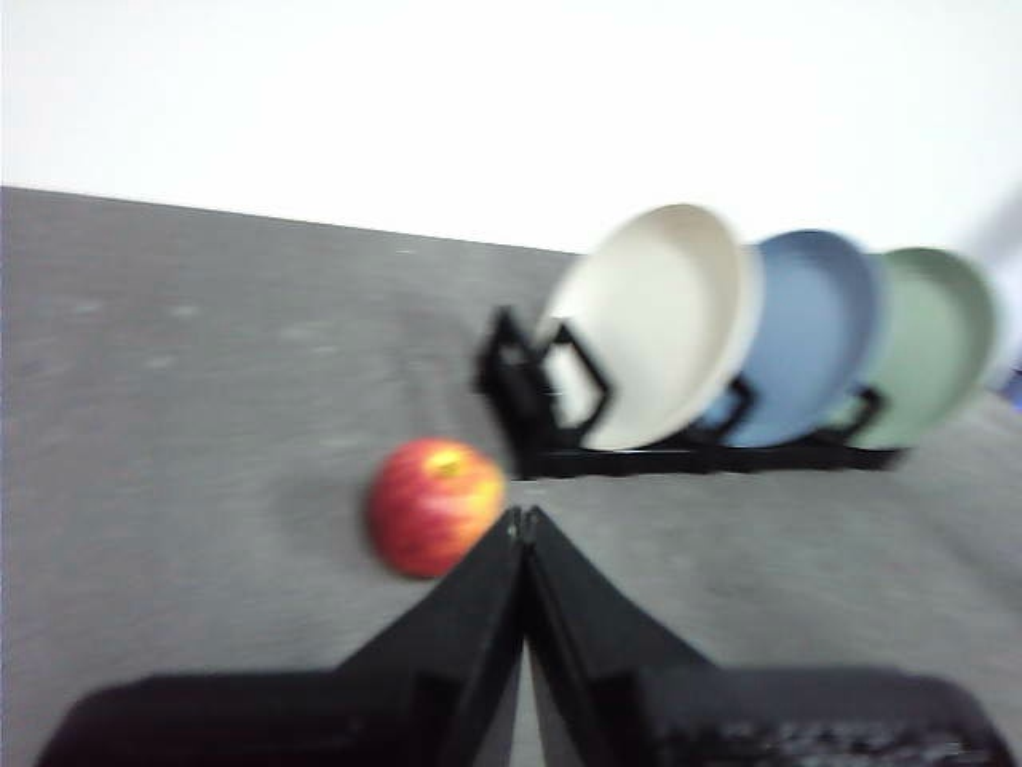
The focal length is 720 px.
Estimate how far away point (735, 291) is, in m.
0.521
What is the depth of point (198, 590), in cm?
37.5
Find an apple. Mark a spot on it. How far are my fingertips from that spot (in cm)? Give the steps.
Where the fingertips would meet: at (522, 530), depth: about 13.3 cm
Apple: at (433, 507), depth: about 39.3 cm
Ahead = object depth - fingertip depth = 39.3 - 13.3 = 26.0 cm
Right of the fingertips: about -4.8 cm
Down from the fingertips: about 4.0 cm
Total distance = sqrt(ahead^2 + right^2 + down^2) = sqrt(26.0^2 + (-4.8)^2 + 4.0^2) = 26.7 cm
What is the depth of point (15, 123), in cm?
61.9
